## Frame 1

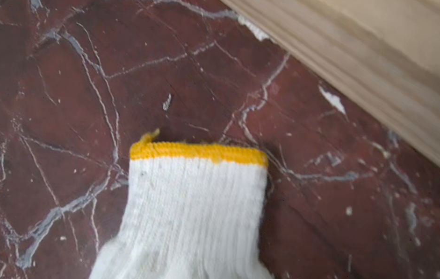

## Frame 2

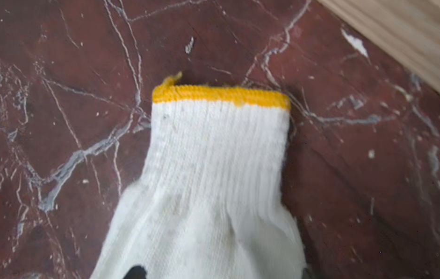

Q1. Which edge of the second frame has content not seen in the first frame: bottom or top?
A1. bottom

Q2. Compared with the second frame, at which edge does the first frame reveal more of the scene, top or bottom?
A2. top

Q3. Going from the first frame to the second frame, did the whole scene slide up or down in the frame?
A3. up

